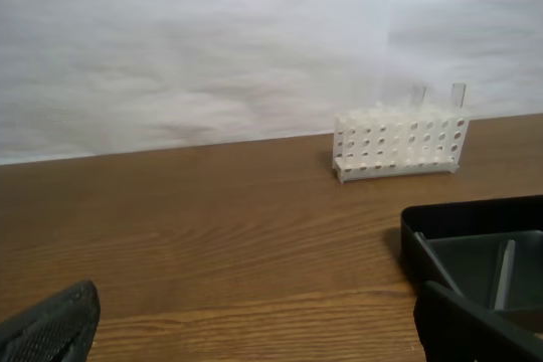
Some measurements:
**Question:** how much left or right till im lined up with the black tray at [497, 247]
Measure in cm.
**Answer:** 24.7 right

**Question:** If the gripper moves 40cm in the direction it points, is it still short of the black tray, or not?
**Answer:** no

